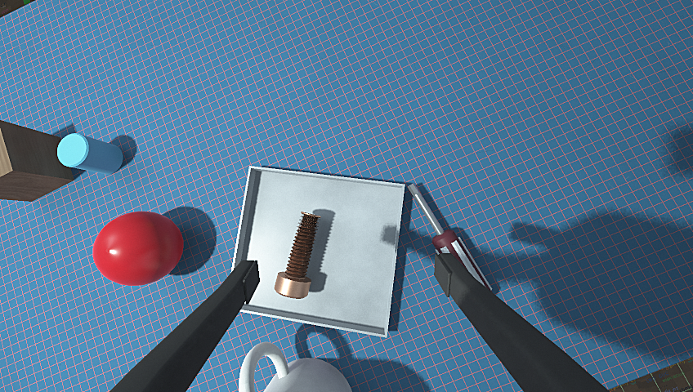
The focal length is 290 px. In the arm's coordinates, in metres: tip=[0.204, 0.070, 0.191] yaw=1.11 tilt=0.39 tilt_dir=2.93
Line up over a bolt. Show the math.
Bolt: at (298, 260)
Where the gripper would land: (358, 251)
Error right in the image ≈ -0.051 m
Error up in the image ≈ -0.005 m
Image right, in the arm's axes = (cos(yaw), sin(yaw)) = (cos(1.11), sin(1.11)) = (0.445, 0.896)
Image up, in the arm's axes = (-sin(yaw), cos(yaw)) = (-0.896, 0.445)
Move = error right * image right + error up * image up = -0.051 * (0.445, 0.896) + (-0.005) * (-0.896, 0.445) = (-0.018, -0.048) m
New position = tip + move = (0.204, 0.070) + (-0.018, -0.048) = (0.186, 0.022) m
Distance to move = sqrt((-0.018)^2 + (-0.048)^2) = 0.051 m
Lined up before moving (within 0.02 m)? 0.051 >= 0.02, so no
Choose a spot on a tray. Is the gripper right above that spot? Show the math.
Tray: at (337, 252)
Where the gripper would land: (358, 251)
Error right in the image ≈ -0.020 m
Error up in the image ≈ -0.001 m
Image right, in the arm's axes = (cos(yaw), sin(yaw)) = (cos(1.11), sin(1.11)) = (0.445, 0.896)
Image up, in the arm's axes = (-sin(yaw), cos(yaw)) = (-0.896, 0.445)
Move = error right * image right + error up * image up = -0.020 * (0.445, 0.896) + (-0.001) * (-0.896, 0.445) = (-0.008, -0.018) m
New position = tip + move = (0.204, 0.070) + (-0.008, -0.018) = (0.196, 0.052) m
Distance to move = sqrt((-0.008)^2 + (-0.018)^2) = 0.01970 m
Lined up (within 0.02 m)? 0.01970 < 0.02, so yes
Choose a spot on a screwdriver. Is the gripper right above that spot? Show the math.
Screwdriver: at (449, 240)
Where the gripper would land: (358, 251)
Error right in the image ≈ 0.080 m
Error up in the image ≈ 0.008 m
Image right, in the arm's axes = (cos(yaw), sin(yaw)) = (cos(1.11), sin(1.11)) = (0.445, 0.896)
Image up, in the arm's axes = (-sin(yaw), cos(yaw)) = (-0.896, 0.445)
Move = error right * image right + error up * image up = 0.080 * (0.445, 0.896) + 0.008 * (-0.896, 0.445) = (0.028, 0.075) m
New position = tip + move = (0.204, 0.070) + (0.028, 0.075) = (0.232, 0.145) m
Distance to move = sqrt(0.028^2 + 0.075^2) = 0.080 m
Lined up (within 0.02 m)? 0.080 >= 0.02, so no
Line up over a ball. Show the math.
Ball: at (137, 248)
Where the gripper would land: (358, 251)
Error right in the image ≈ -0.176 m
Error up in the image ≈ 0.011 m
Image right, in the arm's axes = (cos(yaw), sin(yaw)) = (cos(1.11), sin(1.11)) = (0.445, 0.896)
Image up, in the arm's axes = (-sin(yaw), cos(yaw)) = (-0.896, 0.445)
Move = error right * image right + error up * image up = -0.176 * (0.445, 0.896) + 0.011 * (-0.896, 0.445) = (-0.088, -0.153) m
New position = tip + move = (0.204, 0.070) + (-0.088, -0.153) = (0.116, -0.083) m
Distance to move = sqrt((-0.088)^2 + (-0.153)^2) = 0.177 m
Lined up before moving (within 0.02 m)? 0.177 >= 0.02, so no
